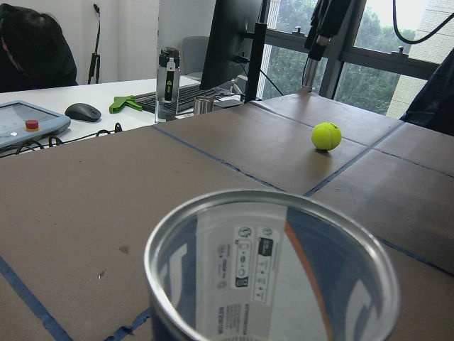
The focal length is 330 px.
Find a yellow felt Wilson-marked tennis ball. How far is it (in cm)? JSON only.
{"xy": [327, 135], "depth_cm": 74.8}
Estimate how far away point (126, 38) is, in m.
2.353
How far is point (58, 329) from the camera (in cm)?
29.4
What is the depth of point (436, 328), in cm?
35.6
